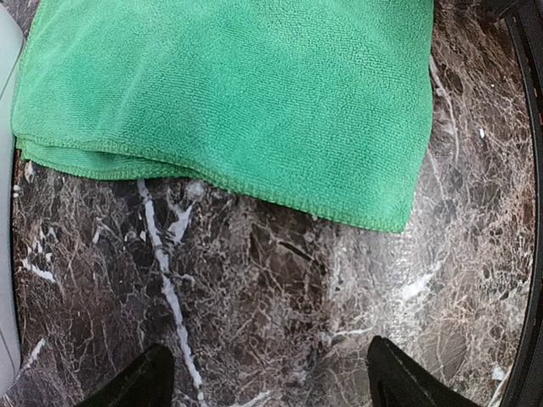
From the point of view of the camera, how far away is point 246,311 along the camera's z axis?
13.7cm

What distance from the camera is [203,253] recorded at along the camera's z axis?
0.14 metres

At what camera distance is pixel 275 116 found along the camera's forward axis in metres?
0.12

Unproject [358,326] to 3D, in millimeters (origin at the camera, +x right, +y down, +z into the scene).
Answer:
(47, 60, 130)

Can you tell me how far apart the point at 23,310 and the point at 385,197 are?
0.25 meters

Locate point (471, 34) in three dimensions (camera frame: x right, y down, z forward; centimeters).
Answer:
(12.7, -10.4, 12.5)

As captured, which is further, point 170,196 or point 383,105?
point 170,196

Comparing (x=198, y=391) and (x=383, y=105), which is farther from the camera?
(x=198, y=391)

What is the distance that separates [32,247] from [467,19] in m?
0.32

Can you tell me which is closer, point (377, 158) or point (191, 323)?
point (377, 158)

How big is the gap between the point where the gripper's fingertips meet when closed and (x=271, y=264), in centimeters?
5.1

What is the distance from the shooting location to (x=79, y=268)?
0.495 feet

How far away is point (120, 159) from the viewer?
0.14m

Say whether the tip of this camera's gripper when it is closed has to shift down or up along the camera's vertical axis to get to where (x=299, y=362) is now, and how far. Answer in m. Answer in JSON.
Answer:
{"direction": "down", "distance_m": 0.027}

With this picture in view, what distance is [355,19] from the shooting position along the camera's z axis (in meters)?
0.12

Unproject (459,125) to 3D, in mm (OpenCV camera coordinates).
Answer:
(103, -41, 126)

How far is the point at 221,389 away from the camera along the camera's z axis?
0.451 feet

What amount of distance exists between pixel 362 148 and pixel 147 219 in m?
0.11

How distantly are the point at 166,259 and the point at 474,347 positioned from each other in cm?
17.8

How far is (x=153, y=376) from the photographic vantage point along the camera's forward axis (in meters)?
0.07

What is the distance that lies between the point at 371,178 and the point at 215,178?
0.217 ft

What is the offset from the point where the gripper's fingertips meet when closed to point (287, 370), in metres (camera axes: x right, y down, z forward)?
(0.009, 0.032, 0.041)

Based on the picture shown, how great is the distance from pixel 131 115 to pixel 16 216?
13.7 centimetres

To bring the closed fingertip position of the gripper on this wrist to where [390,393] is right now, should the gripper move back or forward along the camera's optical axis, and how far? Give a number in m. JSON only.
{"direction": "back", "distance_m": 0.018}

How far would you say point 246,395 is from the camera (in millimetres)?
136
